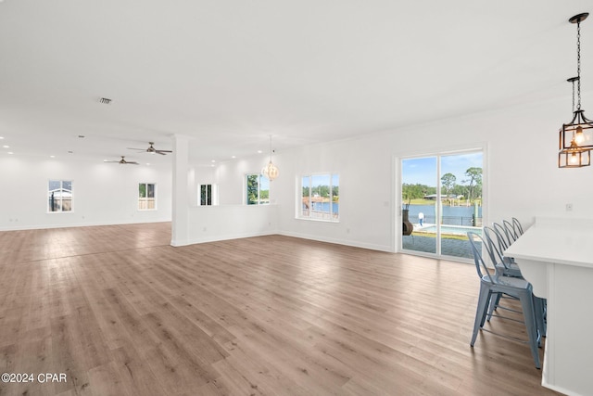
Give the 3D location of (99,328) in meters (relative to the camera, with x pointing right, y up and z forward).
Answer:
(-1.98, -1.31, 2.67)

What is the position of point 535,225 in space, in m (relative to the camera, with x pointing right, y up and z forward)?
(3.66, -0.43, 4.06)

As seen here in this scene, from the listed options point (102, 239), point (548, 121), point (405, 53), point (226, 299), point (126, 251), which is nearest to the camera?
point (405, 53)

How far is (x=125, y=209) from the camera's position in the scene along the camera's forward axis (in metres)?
12.4

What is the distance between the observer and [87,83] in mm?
3652

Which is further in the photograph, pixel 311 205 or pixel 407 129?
pixel 311 205

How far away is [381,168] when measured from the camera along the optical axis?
6539 millimetres

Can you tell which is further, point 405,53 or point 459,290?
point 459,290

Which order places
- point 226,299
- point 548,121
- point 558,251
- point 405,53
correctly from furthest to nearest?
point 548,121, point 226,299, point 405,53, point 558,251

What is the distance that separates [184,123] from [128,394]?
523cm

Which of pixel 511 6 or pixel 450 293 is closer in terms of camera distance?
pixel 511 6

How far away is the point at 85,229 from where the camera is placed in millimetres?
10391

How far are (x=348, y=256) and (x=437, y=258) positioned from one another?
1857mm

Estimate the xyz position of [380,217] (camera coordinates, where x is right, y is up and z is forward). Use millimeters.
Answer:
(2064, -479, 6523)

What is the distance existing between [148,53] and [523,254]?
12.9 ft

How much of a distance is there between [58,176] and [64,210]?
1.44 meters

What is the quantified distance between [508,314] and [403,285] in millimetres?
1240

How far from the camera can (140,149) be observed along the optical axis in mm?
8875

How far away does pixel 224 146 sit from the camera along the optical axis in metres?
8.70

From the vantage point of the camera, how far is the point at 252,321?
111 inches

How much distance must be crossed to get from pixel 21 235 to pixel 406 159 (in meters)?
12.3

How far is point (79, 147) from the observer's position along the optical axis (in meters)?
8.66

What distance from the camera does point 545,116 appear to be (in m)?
4.35
